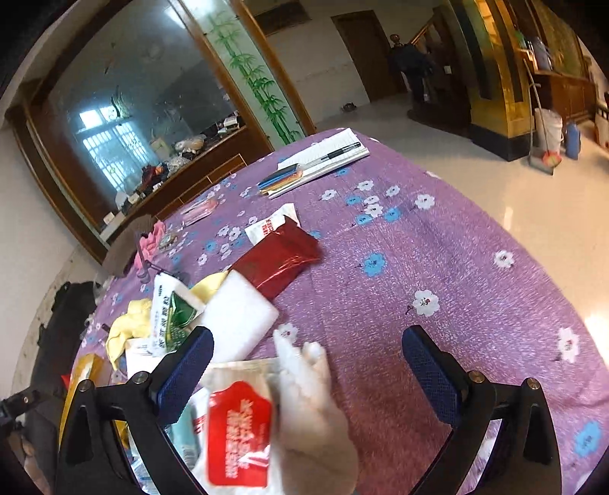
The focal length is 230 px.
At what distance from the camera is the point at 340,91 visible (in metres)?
3.260

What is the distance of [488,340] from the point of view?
0.118 metres

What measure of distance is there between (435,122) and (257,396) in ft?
8.951

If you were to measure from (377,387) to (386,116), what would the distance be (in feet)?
11.043

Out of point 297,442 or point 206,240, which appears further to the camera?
point 206,240

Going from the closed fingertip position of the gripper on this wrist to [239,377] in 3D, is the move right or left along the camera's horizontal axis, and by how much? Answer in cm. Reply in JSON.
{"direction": "left", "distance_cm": 4.7}

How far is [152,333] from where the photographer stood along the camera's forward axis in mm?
181

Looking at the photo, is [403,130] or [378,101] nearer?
[403,130]

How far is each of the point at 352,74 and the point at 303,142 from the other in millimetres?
3930

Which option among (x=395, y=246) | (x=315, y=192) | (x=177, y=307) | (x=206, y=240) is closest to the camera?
(x=177, y=307)

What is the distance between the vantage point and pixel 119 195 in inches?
41.64

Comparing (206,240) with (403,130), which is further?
(403,130)

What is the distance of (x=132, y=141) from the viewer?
101.1cm

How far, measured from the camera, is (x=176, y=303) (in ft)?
0.605

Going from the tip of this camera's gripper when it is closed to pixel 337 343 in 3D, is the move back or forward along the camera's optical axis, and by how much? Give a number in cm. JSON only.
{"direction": "forward", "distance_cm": 4.7}

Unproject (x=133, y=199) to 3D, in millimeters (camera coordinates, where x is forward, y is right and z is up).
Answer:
(1087, -1044, 368)

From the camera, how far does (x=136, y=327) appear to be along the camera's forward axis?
19.7 centimetres

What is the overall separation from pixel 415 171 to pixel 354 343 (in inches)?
9.70

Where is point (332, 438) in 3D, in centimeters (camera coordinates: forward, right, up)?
(10.8, 1.4, -10.3)

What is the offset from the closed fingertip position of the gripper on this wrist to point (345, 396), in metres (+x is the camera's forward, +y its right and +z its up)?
(0.014, 0.025, -0.059)

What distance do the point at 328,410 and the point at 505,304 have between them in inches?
5.73

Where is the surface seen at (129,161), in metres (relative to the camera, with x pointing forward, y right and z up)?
(1.081, -1.145, 0.638)

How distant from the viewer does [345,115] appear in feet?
10.943

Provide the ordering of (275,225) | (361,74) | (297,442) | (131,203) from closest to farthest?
(297,442)
(275,225)
(131,203)
(361,74)

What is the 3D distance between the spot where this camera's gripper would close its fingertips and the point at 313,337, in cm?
6.7

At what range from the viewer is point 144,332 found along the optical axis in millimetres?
194

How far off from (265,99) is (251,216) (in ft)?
3.346
